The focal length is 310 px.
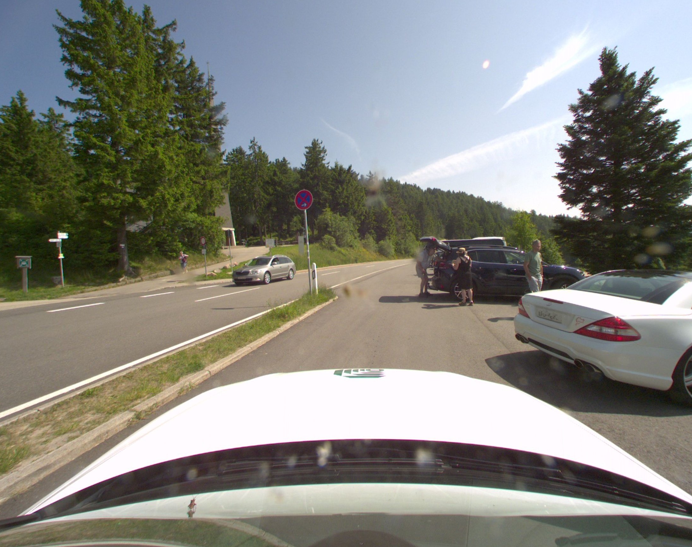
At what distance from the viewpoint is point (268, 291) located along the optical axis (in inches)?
494

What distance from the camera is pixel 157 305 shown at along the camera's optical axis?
387 inches

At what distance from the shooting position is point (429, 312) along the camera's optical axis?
756 centimetres

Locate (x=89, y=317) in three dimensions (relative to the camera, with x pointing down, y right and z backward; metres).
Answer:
(1.08, -6.55, -8.13)

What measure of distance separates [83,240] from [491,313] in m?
25.6

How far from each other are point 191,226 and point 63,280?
10628 mm

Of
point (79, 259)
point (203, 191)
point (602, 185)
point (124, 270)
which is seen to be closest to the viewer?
point (602, 185)

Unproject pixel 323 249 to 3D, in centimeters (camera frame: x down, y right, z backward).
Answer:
(-359, -331, -4572)

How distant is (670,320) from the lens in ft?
10.1

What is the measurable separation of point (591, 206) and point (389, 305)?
12.6m

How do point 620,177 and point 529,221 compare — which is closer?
point 620,177

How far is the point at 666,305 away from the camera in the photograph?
3.19m

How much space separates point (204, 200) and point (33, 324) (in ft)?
74.9

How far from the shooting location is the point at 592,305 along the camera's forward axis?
11.0 ft

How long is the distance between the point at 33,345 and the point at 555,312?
8.25m

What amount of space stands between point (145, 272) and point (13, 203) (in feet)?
38.7

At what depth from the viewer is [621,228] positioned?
44.9 ft

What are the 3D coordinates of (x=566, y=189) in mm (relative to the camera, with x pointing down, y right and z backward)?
(-4277, 11372, -15346)

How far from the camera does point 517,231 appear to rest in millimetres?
22815

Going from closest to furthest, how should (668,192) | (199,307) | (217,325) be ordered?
(217,325) < (199,307) < (668,192)

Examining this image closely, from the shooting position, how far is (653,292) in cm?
338

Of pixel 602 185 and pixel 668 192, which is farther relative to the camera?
pixel 602 185

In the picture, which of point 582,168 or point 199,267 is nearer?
point 582,168
